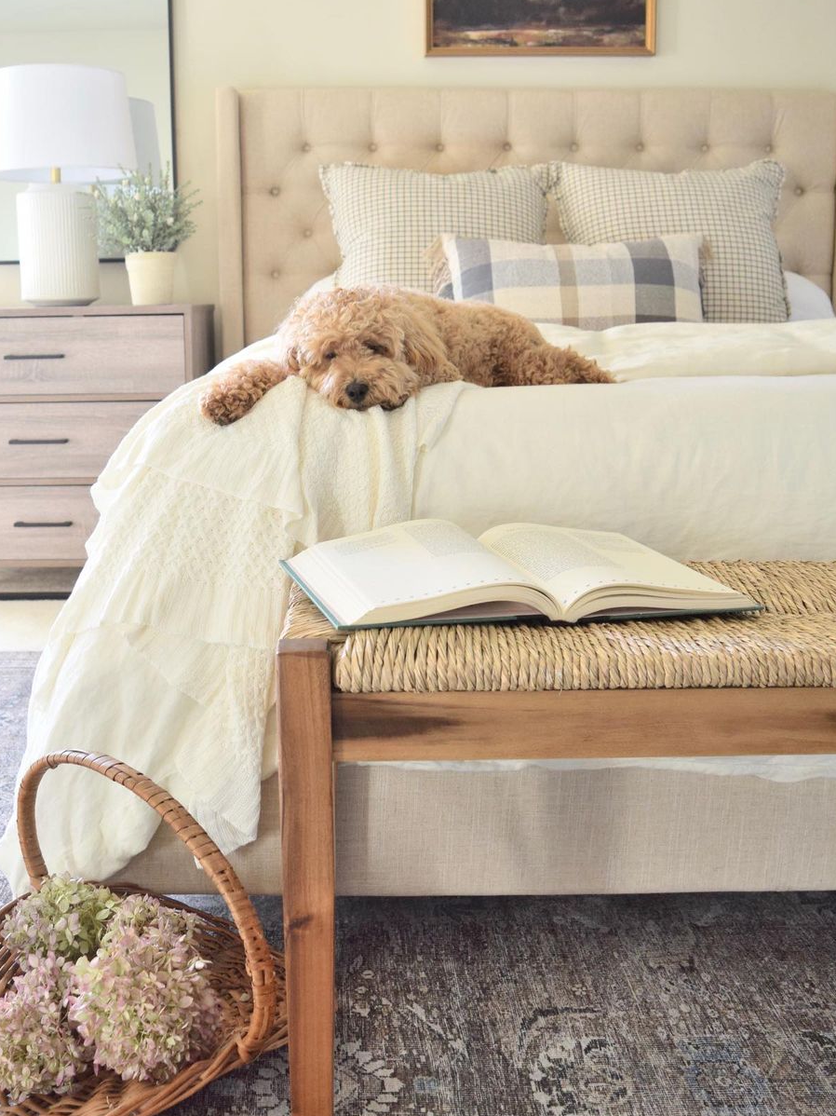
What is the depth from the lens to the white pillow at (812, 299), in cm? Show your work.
Opposite edges: (786, 298), (830, 298)
Real size across the line of sight ≈ 11.5 cm
Size in pixels = 830 - 786 = 44 px
Focal length ≈ 1120 px
Depth = focal length × real size / size in pixels = 1120 × 11.5 / 44 = 292.7 cm
